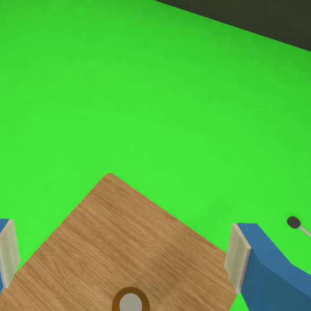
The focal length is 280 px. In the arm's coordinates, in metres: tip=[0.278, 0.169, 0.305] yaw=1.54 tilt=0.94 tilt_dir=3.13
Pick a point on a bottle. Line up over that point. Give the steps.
Bottle: pixel (130, 300)
Where the gripper would land if lowered straight down: (128, 298)
Offset right in the image ~ 0.003 m
Offset up in the image ~ -0.003 m
Image right, in the arm's axes = (cos(yaw), sin(yaw)) = (cos(1.54), sin(1.54)) = (0.031, 1.000)
Image up, in the arm's axes = (-sin(yaw), cos(yaw)) = (-1.000, 0.031)
Move = offset right * image right + offset up * image up = 0.003 * (0.031, 1.000) + (-0.003) * (-1.000, 0.031) = (0.003, 0.003) m
Goal = tip + move = (0.278, 0.169) + (0.003, 0.003) = (0.281, 0.172) m
Distance to move = sqrt(0.003**2 + 0.003**2) = 0.004 m
Lined up to begin with (within 0.02 m)? 0.004 < 0.02, so yes
